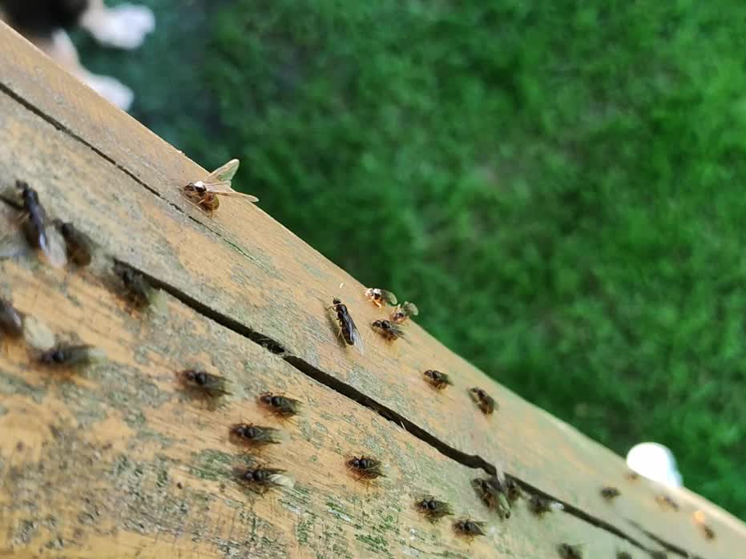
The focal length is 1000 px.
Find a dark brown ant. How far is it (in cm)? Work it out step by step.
Position in the image: (38, 227)
Edges: (17, 181), (59, 267)
Apparent size = sqrt((59 - 17)^2 + (267 - 181)^2) = 96 px
Actual size: about 1.0 cm
Depth = focal length * actual size / apparent size = 1000 * 1.0 / 96 = 10.4 cm
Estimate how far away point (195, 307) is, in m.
0.12
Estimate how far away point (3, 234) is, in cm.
10.3
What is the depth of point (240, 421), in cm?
11.7
